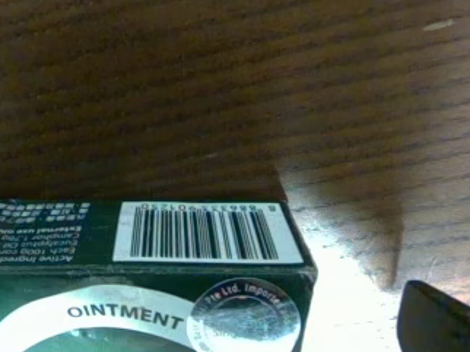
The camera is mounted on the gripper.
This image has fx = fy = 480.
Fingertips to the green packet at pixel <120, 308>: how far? It measures 0.9 in.
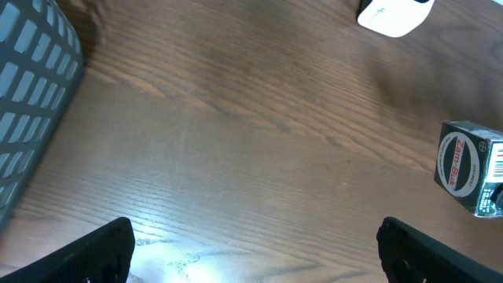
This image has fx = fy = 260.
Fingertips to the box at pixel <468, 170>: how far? It measures 8.0 in.
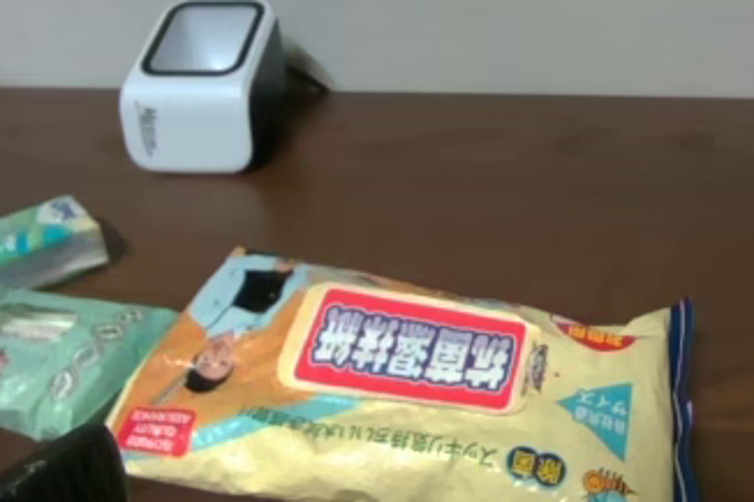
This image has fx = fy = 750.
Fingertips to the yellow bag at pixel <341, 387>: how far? It measures 7.5 in.
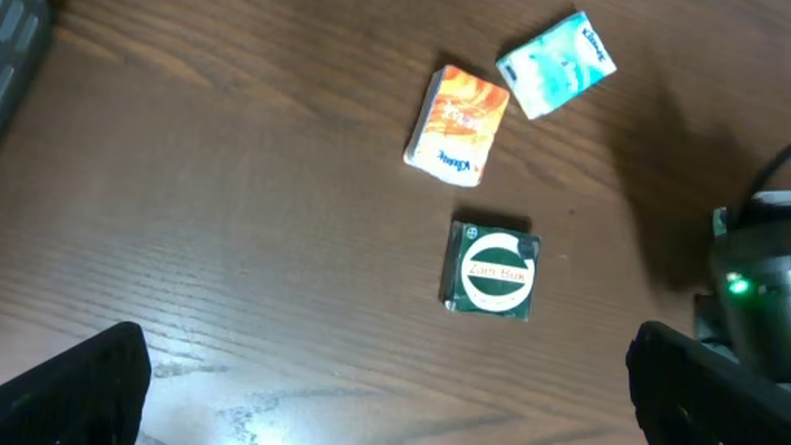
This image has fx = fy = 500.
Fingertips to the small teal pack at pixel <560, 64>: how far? It measures 12.7 in.
